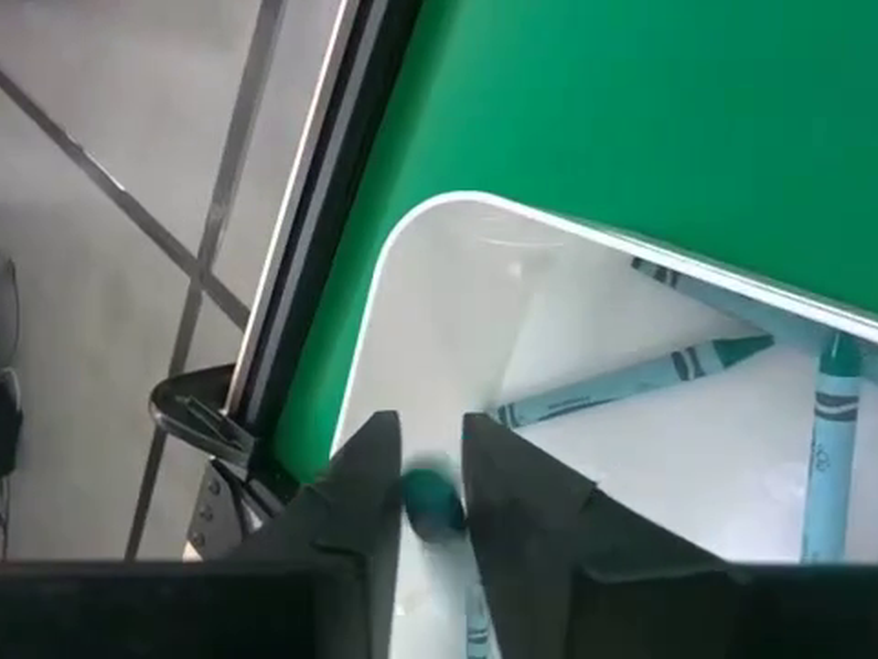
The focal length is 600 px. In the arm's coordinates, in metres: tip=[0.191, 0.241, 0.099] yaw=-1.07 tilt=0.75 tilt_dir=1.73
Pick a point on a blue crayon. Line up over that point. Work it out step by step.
Blue crayon: pixel (708, 357)
Going straight down, the gripper lands at: (626, 365)
Gap right in the image ≈ 0.023 m
Gap up in the image ≈ 0.005 m
Image right, in the arm's axes = (cos(yaw), sin(yaw)) = (cos(-1.07), sin(-1.07)) = (0.480, -0.877)
Image up, in the arm's axes = (-sin(yaw), cos(yaw)) = (0.877, 0.480)
Move = gap right * image right + gap up * image up = 0.023 * (0.480, -0.877) + 0.005 * (0.877, 0.480) = (0.015, -0.018) m
Target = tip + move = (0.191, 0.241) + (0.015, -0.018) = (0.206, 0.223) m
Distance to move = sqrt(0.015^2 + (-0.018)^2) = 0.023 m
Lined up before the move (within 0.02 m)? 0.023 >= 0.02, so no
